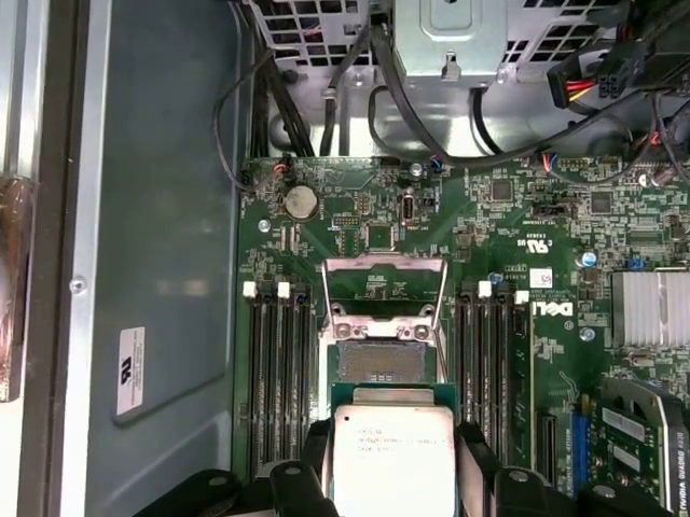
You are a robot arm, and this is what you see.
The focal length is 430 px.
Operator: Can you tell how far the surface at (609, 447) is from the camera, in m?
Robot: The surface at (609, 447) sits about 0.215 m away.
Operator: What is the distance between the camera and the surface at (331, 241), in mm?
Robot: Close to 265 mm.
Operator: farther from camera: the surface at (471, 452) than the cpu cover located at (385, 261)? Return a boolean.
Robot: False
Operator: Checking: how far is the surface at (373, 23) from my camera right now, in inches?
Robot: Around 8.2 in.
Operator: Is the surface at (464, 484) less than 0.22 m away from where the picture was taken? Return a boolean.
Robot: True
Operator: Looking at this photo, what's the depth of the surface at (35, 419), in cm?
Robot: That's 11.7 cm.
